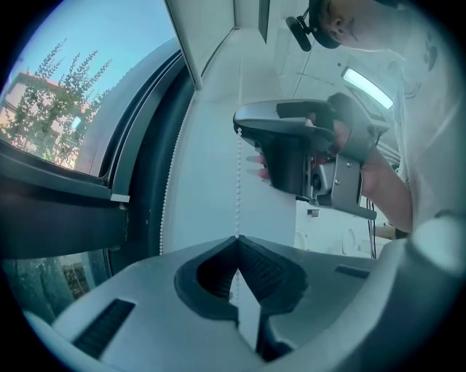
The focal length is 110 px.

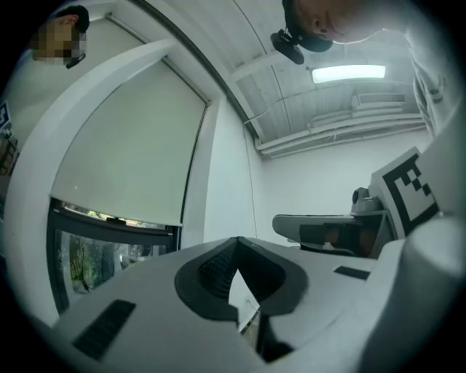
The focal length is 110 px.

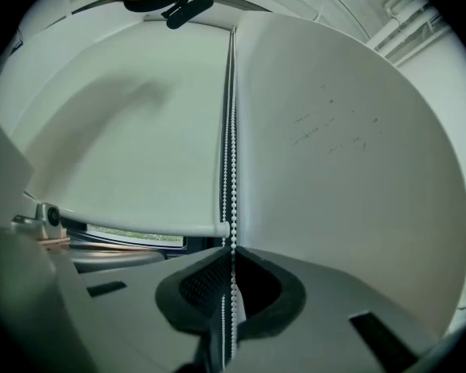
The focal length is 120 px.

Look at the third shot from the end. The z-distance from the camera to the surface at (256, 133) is 0.111 meters.
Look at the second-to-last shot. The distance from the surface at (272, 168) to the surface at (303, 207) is 0.948 meters.
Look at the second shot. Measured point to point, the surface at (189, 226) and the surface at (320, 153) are 2.325 meters apart.
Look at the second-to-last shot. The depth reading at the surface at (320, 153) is 1.692 meters.
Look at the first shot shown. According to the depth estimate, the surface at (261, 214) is 0.164 meters from the camera.
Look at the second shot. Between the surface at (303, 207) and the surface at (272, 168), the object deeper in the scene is the surface at (272, 168).
